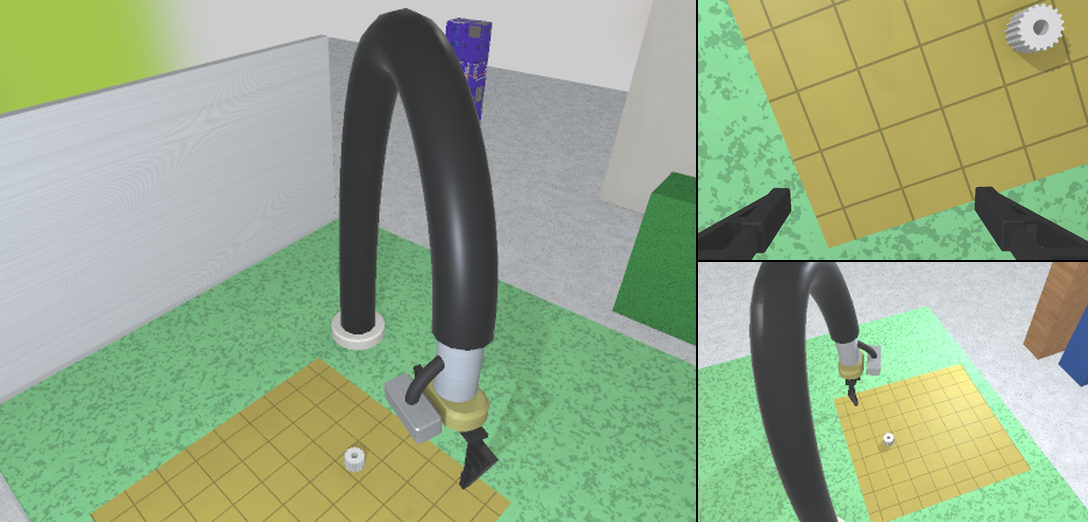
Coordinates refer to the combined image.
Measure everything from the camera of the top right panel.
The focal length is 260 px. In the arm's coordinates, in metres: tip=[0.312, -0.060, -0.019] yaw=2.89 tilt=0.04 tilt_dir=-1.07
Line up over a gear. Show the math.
Gear: pixel (1042, 27)
Where the gripper would land: (885, 144)
Error right in the image ≈ 0.094 m
Error up in the image ≈ 0.074 m
Image right, in the arm's axes = (cos(yaw), sin(yaw)) = (cos(2.89), sin(2.89)) = (-0.969, 0.249)
Image up, in the arm's axes = (-sin(yaw), cos(yaw)) = (-0.249, -0.969)
Move = error right × image right + error up × image up = 0.094 × (-0.969, 0.249) + 0.074 × (-0.249, -0.969) = (-0.110, -0.048) m
Target = tip + move = (0.312, -0.060) + (-0.110, -0.048) = (0.202, -0.108) m
Length of the move = √((-0.110)² + (-0.048)²) = 0.120 m
Lined up to begin with (within 0.02 m)? 0.120 ≥ 0.02, so no
